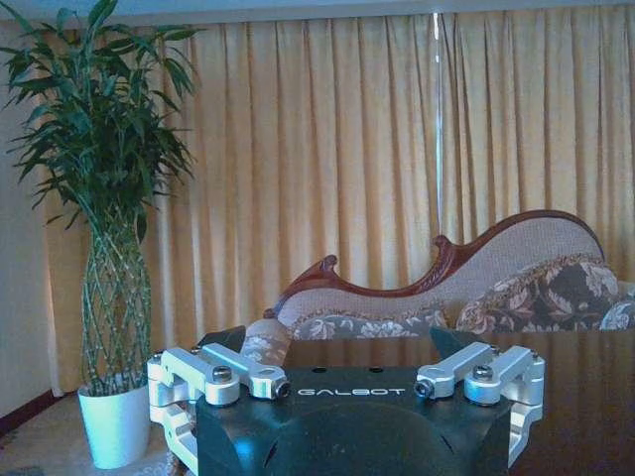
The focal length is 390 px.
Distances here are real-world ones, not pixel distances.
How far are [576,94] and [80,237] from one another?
329.5 centimetres

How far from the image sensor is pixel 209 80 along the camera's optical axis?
96.31 inches

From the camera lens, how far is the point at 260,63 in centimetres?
244.3

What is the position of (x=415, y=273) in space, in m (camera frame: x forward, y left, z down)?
(2.459, -0.603, 0.187)

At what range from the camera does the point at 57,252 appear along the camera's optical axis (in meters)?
2.460

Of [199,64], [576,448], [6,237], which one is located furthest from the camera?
[199,64]

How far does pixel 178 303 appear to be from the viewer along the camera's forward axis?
8.110ft

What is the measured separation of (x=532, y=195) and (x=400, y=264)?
0.957 metres

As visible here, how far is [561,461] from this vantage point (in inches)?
14.54

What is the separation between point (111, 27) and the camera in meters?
1.741

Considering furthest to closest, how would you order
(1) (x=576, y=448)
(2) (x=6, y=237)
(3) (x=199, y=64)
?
(3) (x=199, y=64) → (2) (x=6, y=237) → (1) (x=576, y=448)

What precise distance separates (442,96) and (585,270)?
1344 mm

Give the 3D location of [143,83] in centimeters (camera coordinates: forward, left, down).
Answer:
(191.2, 86.8, -78.9)

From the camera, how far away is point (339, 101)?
8.026 feet

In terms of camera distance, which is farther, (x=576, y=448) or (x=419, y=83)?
(x=419, y=83)

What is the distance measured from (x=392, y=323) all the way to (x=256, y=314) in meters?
1.060

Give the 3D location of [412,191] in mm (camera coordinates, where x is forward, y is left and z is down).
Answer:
(2440, -580, -323)

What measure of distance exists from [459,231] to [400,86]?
986mm

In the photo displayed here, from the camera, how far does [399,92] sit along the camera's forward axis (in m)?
2.447

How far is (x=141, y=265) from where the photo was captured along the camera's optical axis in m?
1.869

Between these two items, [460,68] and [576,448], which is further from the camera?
[460,68]

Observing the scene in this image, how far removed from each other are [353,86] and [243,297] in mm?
1502

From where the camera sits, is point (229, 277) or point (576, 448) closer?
point (576, 448)
